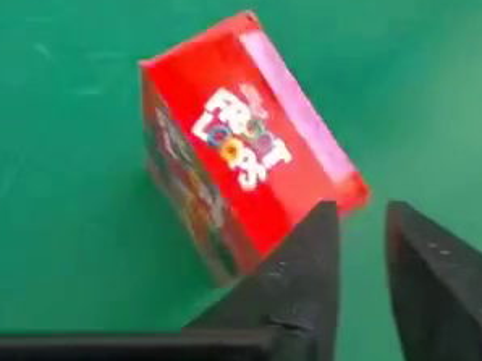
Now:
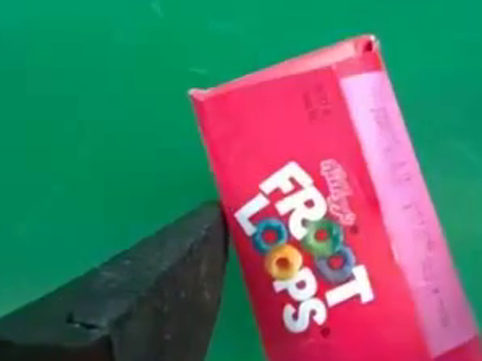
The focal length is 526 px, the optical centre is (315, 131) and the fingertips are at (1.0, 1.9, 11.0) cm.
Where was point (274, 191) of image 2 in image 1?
[215, 109]
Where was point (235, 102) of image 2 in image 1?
[172, 63]
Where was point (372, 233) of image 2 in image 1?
[282, 121]
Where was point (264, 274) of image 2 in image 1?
[220, 160]
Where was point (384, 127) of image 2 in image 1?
[273, 62]
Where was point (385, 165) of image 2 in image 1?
[280, 84]
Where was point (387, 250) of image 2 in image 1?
[294, 130]
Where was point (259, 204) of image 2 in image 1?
[207, 119]
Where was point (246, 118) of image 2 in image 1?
[183, 71]
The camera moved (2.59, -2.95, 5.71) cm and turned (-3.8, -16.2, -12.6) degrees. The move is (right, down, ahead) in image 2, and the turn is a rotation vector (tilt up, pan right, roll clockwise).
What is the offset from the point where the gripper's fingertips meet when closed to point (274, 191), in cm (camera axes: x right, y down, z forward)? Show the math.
In image 1: (215, 109)
Lens distortion: small
With the camera's turn undone = (215, 109) rotated by (3.8, 16.2, 12.6) degrees = (375, 70)
Parallax in y = 70 - 191 = -121 px
Pixels from centre = 70 - 131 = -61 px
Depth = (focal length * move down - pixels from centre * move ahead) / parallax = (526 * (-2.95) - (-61) * 5.71) / (-121) = (-1551.7 - (-348.31)) / (-121) = -1203.39 / (-121) = 9.9 cm
Right of the camera = (x - centre x) * depth / focal length = (274 - 315) * 9.9 / 526 = -0.8 cm
Down from the camera = (y - centre y) * depth / focal length = (191 - 131) * 9.9 / 526 = 1.1 cm
Offset = (right, down, depth) - fingertips = (-0.8, 1.1, 9.9) - (1.0, 1.9, 11.0) = (-1.8, -0.8, -1.1) cm
Between the fingers? maybe
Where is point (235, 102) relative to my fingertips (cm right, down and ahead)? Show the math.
In image 1: (172, 63)
Lens distortion: small
With the camera's turn undone = (172, 63) rotated by (3.8, 16.2, 12.6) degrees = (344, 17)
Parallax in x = 344 - 235 = 109 px
Pixels from centre = 344 - 315 = 29 px
Depth = (focal length * move right - pixels from centre * move ahead) / parallax = (526 * 2.59 - 29 * 5.71) / 109 = (1362.34 - 165.59) / 109 = 1196.75 / 109 = 11.0 cm
Right of the camera = (x - centre x) * depth / focal length = (235 - 315) * 11.0 / 526 = -1.7 cm
Down from the camera = (y - centre y) * depth / focal length = (102 - 131) * 11.0 / 526 = -0.6 cm
Offset = (right, down, depth) - fingertips = (-1.7, -0.6, 11.0) - (1.0, 1.9, 11.0) = (-2.7, -2.5, 0.0) cm
Between the fingers? no
